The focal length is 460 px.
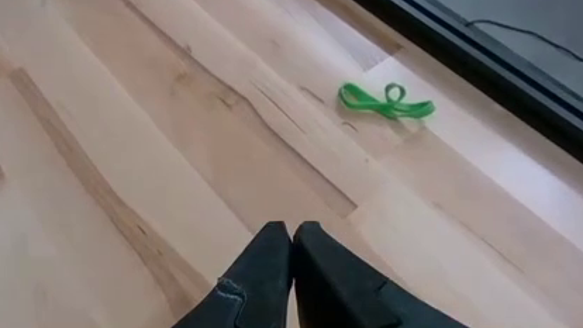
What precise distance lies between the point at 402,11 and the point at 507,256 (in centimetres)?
18.0

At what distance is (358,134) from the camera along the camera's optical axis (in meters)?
0.288

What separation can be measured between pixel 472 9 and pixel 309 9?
1561 mm

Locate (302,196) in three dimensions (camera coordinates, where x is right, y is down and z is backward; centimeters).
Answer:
(0.5, 1.8, -26.0)

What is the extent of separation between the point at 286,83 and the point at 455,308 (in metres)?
0.168

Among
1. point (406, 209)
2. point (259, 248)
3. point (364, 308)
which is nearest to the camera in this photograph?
point (364, 308)

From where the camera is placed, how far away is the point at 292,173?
268mm

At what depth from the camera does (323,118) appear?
0.292 meters

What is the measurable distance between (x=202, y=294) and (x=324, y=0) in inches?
9.52

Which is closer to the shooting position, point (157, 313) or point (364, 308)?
point (364, 308)

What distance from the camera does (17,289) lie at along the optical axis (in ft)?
0.713

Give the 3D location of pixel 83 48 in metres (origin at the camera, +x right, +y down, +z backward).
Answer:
(-0.146, -0.081, -0.311)

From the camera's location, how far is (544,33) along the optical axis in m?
1.660

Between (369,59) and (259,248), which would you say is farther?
(369,59)

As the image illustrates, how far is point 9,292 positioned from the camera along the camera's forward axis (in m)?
0.216

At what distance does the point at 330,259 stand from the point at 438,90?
25.4 cm

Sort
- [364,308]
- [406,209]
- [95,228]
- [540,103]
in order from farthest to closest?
[540,103]
[406,209]
[95,228]
[364,308]

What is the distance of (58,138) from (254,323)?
0.251 metres

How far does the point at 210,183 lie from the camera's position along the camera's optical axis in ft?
0.853

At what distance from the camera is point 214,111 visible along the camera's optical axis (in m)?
0.289

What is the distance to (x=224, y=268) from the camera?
0.233 meters

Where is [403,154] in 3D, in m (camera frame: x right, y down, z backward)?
(0.066, -0.006, -0.282)

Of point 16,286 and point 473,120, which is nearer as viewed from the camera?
point 16,286
